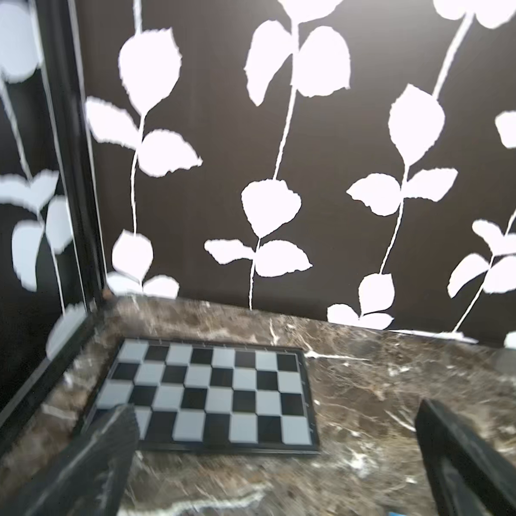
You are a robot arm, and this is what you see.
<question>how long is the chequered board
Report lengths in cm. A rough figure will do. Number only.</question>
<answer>27</answer>
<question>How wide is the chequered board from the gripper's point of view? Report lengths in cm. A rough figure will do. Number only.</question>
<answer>14</answer>
